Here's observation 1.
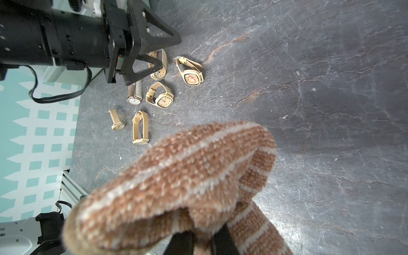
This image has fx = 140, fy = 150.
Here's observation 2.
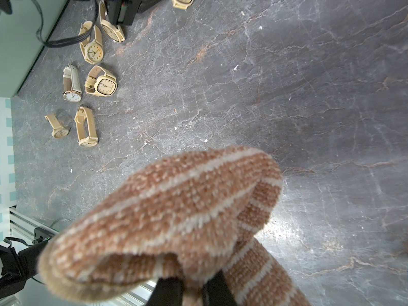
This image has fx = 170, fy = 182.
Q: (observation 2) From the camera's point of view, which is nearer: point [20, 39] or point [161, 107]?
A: Point [161, 107].
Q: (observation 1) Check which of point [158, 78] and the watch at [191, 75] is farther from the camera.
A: Point [158, 78].
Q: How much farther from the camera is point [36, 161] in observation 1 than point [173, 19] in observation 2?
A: 29.0 cm.
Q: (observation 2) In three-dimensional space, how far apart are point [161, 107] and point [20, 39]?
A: 39.8 cm.
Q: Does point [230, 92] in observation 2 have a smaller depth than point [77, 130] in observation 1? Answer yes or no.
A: Yes.
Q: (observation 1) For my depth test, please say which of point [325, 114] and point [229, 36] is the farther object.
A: Point [229, 36].
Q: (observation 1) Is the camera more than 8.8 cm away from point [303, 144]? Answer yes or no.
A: Yes.
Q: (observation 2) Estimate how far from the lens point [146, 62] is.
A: 27.6 cm.
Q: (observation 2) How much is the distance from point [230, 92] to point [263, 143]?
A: 7.5 cm.
